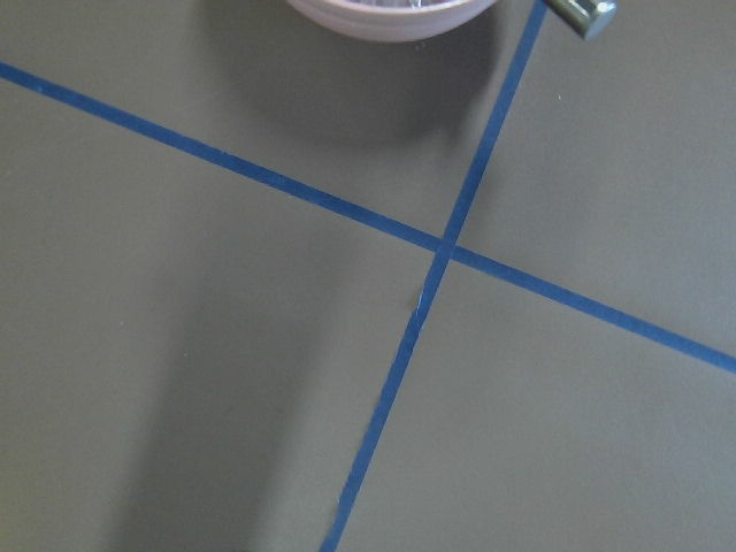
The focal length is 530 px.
depth from camera for the surface at <603, 115>
Approximately 358 millimetres.
Can you tell how far the surface at <666, 442> is from the camera?
Its depth is about 348 millimetres.
Quick one: depth of the surface at <370, 500>?
That's 341 millimetres.
Quick one: depth of the surface at <177, 122>?
I'd say 350 millimetres.
Find the depth of the surface at <536, 160>.
Approximately 355 millimetres.
what is distance of the surface at <352, 144> to the camera
Roughly 352 millimetres from the viewpoint.
